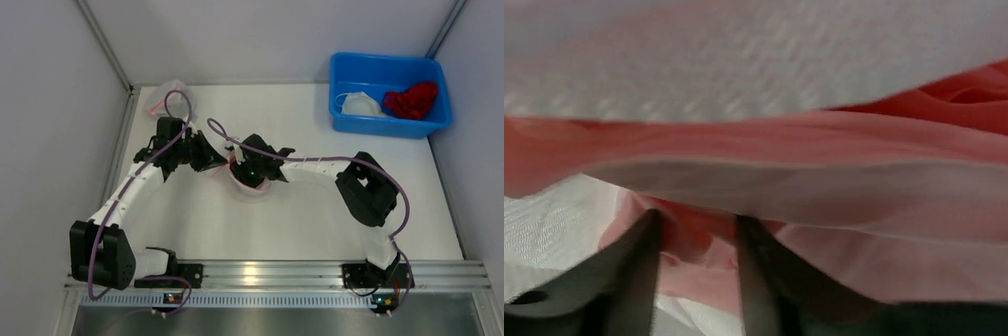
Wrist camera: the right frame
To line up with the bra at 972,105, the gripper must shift right.
